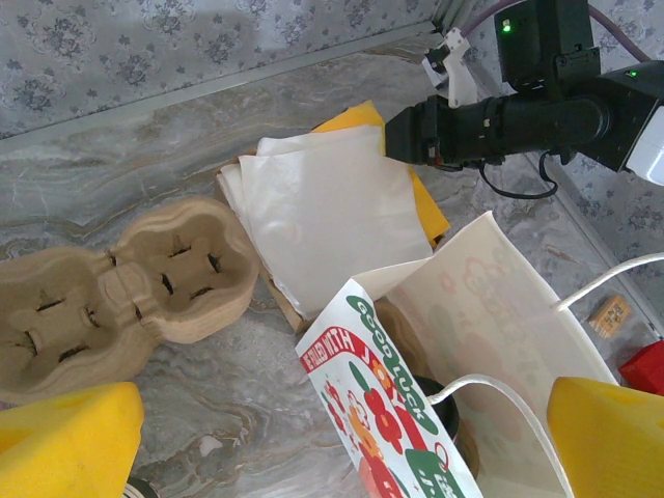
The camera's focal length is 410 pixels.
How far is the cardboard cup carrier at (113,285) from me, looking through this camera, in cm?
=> ~31.8 cm
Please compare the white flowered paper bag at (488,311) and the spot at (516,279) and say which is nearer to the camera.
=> The spot at (516,279)
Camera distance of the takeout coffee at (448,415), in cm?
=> ~33.7 cm
